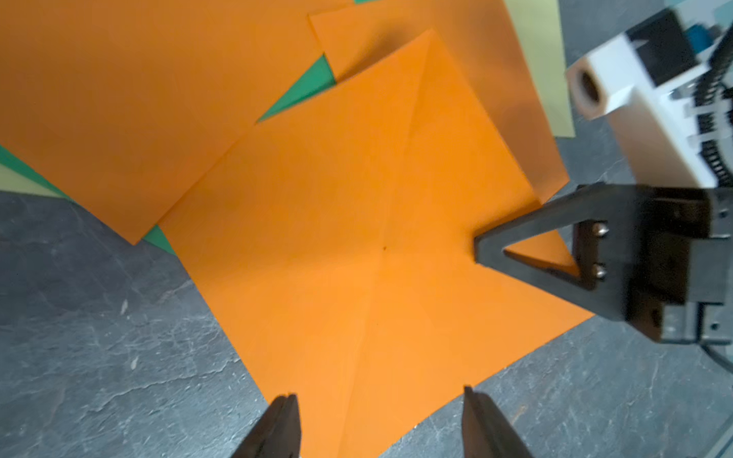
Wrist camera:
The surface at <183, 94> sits 17.7 cm from the camera.
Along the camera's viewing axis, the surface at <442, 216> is 20.0 cm out.
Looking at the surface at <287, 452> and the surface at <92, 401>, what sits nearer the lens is the surface at <287, 452>.
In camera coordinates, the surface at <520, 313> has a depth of 19.9 cm.
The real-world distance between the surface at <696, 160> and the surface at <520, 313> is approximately 11.3 cm.
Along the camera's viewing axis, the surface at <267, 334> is 18.6 cm out.
